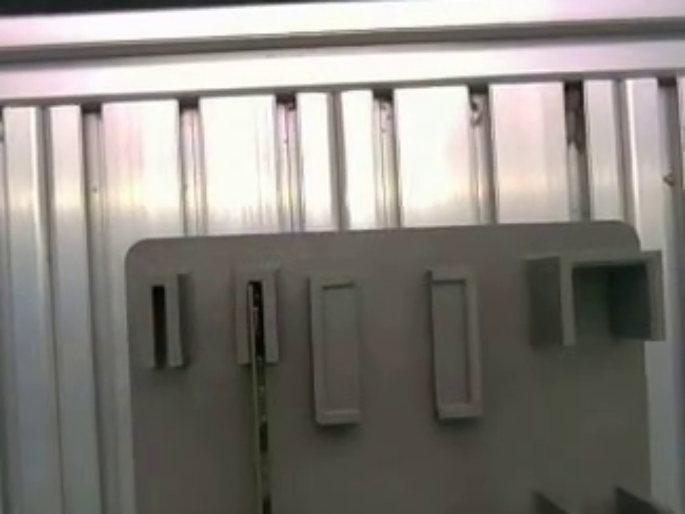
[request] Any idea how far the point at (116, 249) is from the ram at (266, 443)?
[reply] Approximately 9.9cm
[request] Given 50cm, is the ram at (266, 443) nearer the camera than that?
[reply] Yep
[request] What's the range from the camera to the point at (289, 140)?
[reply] Approximately 34.7cm
